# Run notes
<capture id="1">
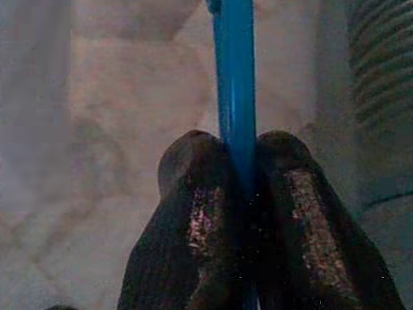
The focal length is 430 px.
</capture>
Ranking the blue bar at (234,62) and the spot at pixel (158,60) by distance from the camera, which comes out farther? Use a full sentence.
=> Comparing how far the blue bar at (234,62) and the spot at pixel (158,60) are from the camera, the farther is the spot at pixel (158,60).
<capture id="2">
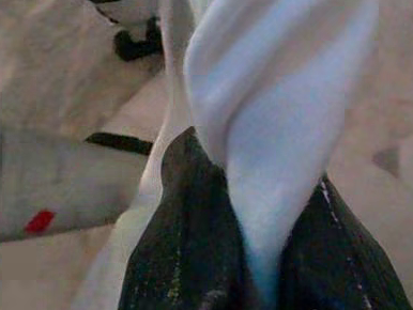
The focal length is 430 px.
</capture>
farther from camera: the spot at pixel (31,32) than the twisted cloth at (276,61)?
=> yes
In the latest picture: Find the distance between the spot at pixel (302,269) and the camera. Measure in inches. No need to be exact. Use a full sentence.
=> The distance between the lens and the spot at pixel (302,269) is 2 inches.
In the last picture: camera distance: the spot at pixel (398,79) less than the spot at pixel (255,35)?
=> no
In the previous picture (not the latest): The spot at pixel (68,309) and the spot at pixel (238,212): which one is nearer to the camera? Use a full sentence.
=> Looking at the spot at pixel (68,309) and the spot at pixel (238,212), what sits nearer the lens is the spot at pixel (238,212).
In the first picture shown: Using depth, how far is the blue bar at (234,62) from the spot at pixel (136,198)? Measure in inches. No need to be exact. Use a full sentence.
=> Measured in 3D, the distance from the blue bar at (234,62) to the spot at pixel (136,198) is 25 inches.
